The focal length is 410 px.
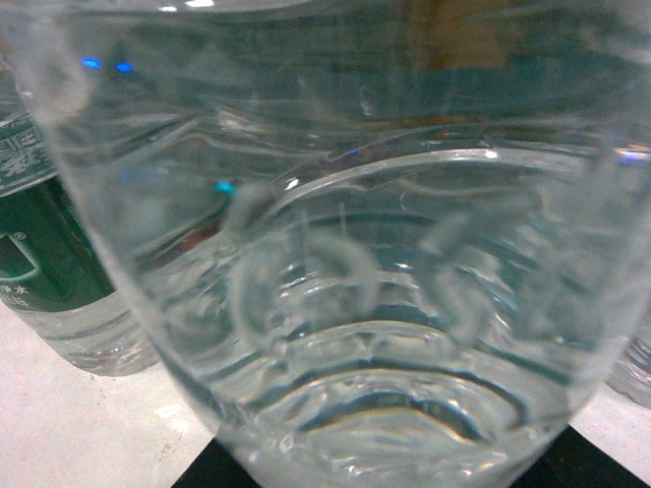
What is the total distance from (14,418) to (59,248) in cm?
11.8

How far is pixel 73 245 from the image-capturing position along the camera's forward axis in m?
0.142

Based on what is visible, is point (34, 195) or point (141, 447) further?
point (141, 447)

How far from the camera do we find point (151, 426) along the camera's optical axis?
192mm

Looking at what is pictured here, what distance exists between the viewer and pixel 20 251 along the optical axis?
0.451ft

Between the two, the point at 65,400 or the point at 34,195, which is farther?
the point at 65,400

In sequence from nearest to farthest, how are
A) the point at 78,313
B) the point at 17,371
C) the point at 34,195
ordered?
the point at 34,195
the point at 78,313
the point at 17,371

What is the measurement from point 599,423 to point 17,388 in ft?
0.929

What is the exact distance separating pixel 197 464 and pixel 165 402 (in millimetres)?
154

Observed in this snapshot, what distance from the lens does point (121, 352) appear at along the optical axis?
0.196 meters

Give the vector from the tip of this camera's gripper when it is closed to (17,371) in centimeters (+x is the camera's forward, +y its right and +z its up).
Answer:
(11.4, -18.0, -4.0)

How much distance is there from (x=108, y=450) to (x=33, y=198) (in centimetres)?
12.3

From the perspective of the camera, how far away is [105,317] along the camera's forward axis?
0.568 feet

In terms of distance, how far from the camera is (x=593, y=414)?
0.592 feet

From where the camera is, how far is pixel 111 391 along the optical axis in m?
0.205

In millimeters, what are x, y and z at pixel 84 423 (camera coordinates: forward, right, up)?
(194, -122, -82)

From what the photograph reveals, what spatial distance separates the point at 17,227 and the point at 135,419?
10.9 centimetres

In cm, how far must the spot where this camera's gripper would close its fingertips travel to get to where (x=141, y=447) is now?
14.5

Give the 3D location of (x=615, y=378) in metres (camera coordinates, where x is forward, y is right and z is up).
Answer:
(0.173, 0.120, -0.053)

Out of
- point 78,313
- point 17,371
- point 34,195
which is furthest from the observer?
point 17,371

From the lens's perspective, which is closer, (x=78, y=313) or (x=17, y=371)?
(x=78, y=313)

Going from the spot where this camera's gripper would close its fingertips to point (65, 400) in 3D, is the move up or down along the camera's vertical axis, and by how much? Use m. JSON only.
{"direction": "down", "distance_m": 0.051}

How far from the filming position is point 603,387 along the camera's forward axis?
177mm

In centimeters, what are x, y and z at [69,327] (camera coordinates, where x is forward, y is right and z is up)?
(17.4, -11.6, -3.2)

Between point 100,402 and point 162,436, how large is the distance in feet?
0.134

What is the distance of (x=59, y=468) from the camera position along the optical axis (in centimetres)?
18.1
